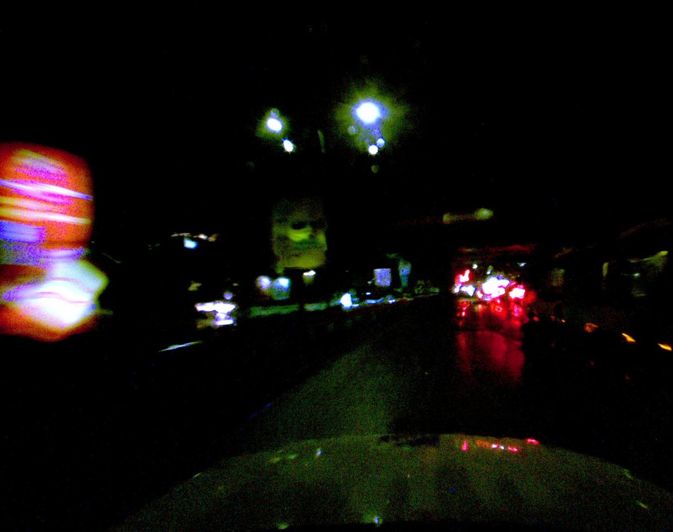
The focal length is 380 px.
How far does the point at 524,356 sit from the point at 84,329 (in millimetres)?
9252

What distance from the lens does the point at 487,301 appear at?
36.4 meters

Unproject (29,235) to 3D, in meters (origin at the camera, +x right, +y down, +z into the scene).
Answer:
(-5.27, -0.50, 7.89)

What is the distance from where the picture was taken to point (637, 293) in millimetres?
7390

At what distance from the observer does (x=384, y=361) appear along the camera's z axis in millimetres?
8341

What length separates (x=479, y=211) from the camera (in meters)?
28.9

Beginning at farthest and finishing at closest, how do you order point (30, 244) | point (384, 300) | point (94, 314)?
point (384, 300) > point (94, 314) > point (30, 244)

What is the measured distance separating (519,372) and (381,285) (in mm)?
23054

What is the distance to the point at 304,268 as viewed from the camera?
53.1 feet

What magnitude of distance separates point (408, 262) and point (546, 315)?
15.3 metres

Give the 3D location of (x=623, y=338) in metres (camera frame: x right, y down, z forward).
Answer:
(6.71, 1.64, 7.76)

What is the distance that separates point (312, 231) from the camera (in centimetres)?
1615

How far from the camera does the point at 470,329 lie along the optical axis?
14393mm

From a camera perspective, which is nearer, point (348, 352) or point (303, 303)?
point (348, 352)

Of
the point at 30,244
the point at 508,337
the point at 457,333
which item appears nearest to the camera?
the point at 30,244

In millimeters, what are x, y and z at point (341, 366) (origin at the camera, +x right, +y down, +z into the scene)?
(167, 2064, 7881)

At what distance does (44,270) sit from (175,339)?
4.57 metres

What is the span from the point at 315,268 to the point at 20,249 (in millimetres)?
9456

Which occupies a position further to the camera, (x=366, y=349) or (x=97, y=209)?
(x=366, y=349)

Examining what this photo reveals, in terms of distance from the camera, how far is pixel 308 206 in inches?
639

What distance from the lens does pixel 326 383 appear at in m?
6.59

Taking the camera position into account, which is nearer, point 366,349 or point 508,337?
point 366,349

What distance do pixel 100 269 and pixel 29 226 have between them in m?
1.23
